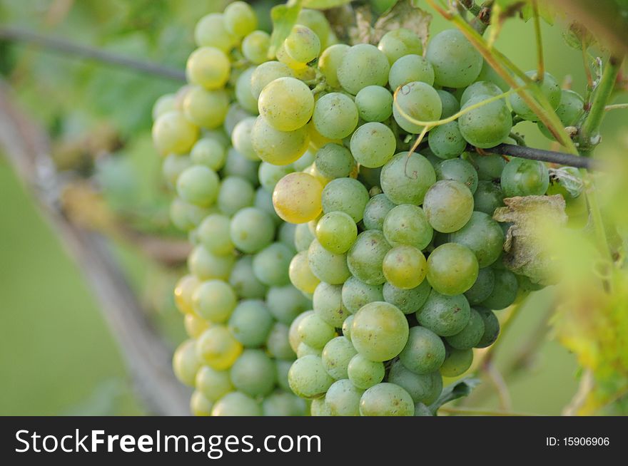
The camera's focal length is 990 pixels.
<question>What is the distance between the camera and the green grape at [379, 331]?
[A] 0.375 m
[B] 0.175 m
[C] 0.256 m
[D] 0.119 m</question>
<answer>[C]</answer>
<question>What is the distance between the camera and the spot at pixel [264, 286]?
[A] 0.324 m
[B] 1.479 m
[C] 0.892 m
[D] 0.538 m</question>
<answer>[A]</answer>
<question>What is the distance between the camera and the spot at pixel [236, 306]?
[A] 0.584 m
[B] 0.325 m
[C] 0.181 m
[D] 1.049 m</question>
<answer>[B]</answer>
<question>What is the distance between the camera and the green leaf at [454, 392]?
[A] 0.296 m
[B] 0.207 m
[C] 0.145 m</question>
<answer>[A]</answer>
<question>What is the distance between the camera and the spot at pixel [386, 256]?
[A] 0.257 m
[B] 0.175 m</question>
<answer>[A]</answer>
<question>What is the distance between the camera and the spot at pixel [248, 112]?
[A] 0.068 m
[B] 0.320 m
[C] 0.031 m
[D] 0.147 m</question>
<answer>[B]</answer>
